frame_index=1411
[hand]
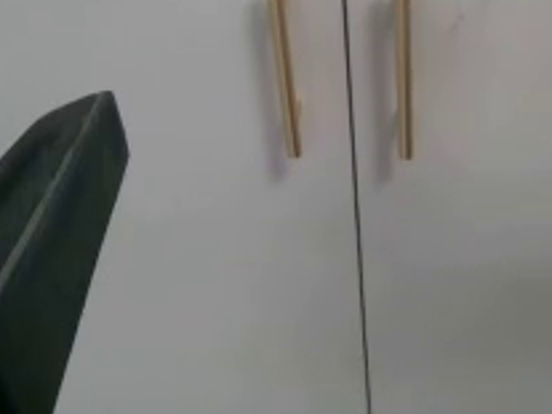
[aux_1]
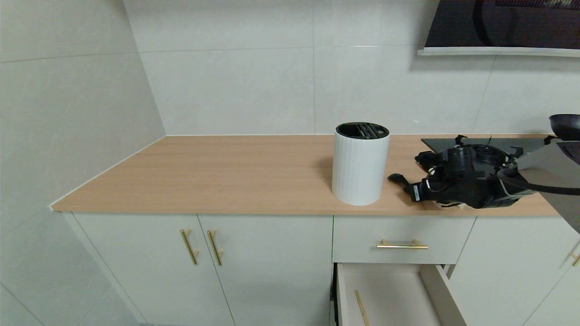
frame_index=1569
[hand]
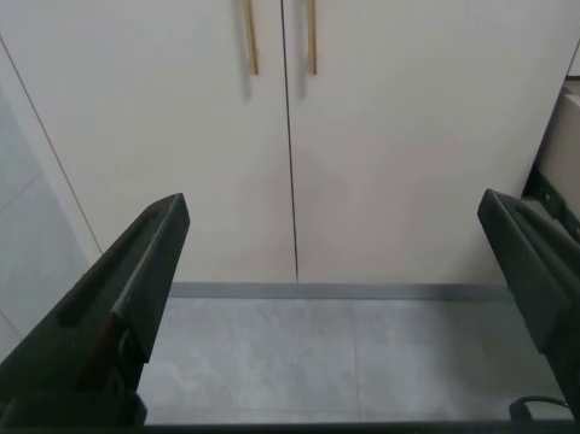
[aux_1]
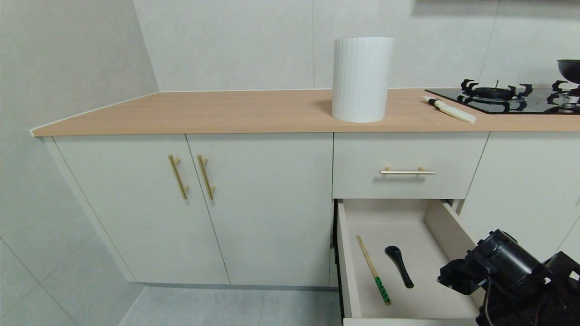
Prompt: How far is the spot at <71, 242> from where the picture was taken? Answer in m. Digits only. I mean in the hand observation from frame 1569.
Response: 0.794

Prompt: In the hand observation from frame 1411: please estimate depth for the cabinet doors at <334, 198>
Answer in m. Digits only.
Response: 0.695

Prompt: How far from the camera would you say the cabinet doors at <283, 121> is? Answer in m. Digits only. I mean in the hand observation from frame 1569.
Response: 0.627

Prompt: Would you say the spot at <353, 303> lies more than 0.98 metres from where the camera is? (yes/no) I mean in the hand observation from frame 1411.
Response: no

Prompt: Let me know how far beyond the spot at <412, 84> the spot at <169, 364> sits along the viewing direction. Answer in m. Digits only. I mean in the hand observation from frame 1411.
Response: 0.297

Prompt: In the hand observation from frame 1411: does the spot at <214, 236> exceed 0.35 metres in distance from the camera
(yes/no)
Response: yes

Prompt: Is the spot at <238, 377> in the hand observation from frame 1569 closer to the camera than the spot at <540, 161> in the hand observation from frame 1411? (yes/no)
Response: no

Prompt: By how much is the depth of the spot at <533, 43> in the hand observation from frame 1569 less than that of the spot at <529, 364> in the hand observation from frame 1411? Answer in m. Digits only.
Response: 0.290

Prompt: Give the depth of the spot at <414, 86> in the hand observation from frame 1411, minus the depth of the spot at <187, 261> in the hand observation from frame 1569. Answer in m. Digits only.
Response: -0.230

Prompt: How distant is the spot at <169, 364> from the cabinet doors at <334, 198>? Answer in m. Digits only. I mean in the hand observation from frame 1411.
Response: 0.282

